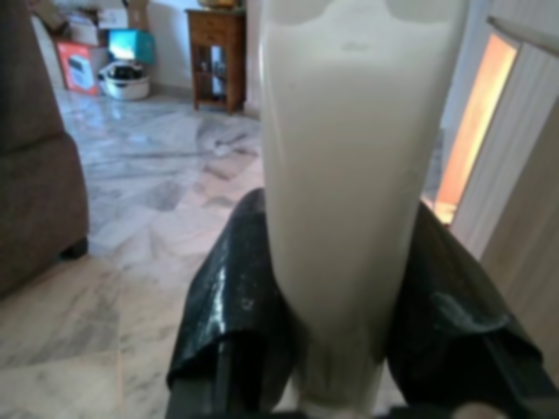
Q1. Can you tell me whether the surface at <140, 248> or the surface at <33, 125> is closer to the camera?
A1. The surface at <33, 125>

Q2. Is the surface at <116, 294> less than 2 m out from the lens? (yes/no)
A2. Yes

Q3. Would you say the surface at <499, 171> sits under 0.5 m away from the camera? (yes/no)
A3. No

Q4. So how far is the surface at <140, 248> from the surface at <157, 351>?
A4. 0.459 m

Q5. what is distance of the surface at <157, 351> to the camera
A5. 0.948 m

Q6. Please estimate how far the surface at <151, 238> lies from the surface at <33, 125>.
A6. 0.573 m

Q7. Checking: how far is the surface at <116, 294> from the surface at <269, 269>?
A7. 1.190 m

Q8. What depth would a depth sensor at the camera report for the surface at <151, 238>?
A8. 1.351 m

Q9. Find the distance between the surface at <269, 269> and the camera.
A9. 0.061 m

